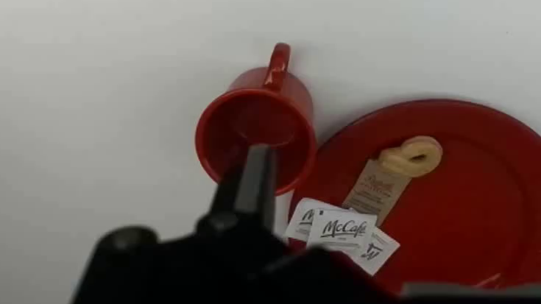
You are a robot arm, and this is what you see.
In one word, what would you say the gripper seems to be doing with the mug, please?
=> Grasping
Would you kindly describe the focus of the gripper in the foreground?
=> The dark gripper in the foreground looks blurry and out of focus.
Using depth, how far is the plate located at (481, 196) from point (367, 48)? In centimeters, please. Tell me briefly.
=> About 17.3 centimetres apart.
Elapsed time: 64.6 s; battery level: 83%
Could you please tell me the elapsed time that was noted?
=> The elapsed time noted is 64.6 s.
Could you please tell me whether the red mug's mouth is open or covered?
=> Open, not covered
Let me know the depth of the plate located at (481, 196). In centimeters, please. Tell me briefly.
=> About 48.4 centimetres.
